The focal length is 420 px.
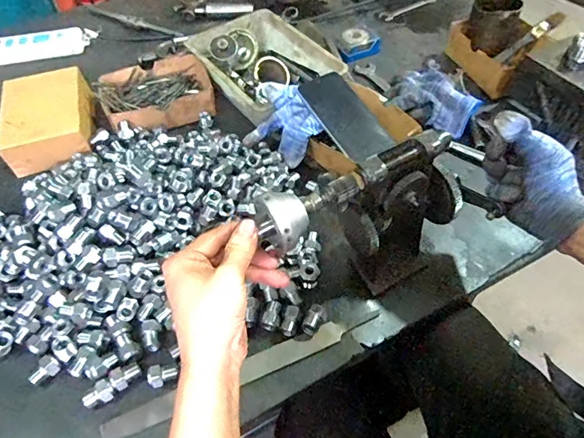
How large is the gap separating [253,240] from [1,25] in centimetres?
225.1

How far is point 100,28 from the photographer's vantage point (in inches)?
34.20

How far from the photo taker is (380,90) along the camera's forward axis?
75.1cm

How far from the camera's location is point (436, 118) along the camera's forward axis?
2.151 ft

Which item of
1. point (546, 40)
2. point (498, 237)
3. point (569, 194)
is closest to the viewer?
point (569, 194)

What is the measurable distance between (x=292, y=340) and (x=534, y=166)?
29.4 centimetres

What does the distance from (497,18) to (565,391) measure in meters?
0.575

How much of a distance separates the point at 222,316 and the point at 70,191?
1.107 ft

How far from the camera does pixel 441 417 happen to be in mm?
540

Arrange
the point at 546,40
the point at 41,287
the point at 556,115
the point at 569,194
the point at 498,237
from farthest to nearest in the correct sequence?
the point at 546,40
the point at 556,115
the point at 498,237
the point at 41,287
the point at 569,194

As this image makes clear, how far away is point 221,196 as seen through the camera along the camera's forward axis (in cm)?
55.0

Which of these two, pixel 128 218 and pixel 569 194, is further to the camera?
pixel 128 218

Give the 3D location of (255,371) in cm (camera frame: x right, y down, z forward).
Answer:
(-3.8, 15.7, 43.5)

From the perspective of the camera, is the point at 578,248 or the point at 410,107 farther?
the point at 410,107

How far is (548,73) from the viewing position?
0.576 m

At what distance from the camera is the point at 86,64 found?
2.785 feet

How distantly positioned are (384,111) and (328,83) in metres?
0.093

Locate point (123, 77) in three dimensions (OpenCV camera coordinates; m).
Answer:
(-0.283, -0.239, 0.712)

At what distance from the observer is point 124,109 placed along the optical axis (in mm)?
679

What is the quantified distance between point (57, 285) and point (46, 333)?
0.052m

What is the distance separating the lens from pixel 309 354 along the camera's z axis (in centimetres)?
45.1

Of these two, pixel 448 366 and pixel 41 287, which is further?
pixel 448 366

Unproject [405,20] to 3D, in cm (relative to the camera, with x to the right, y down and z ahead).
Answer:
(23.9, -41.8, 89.9)
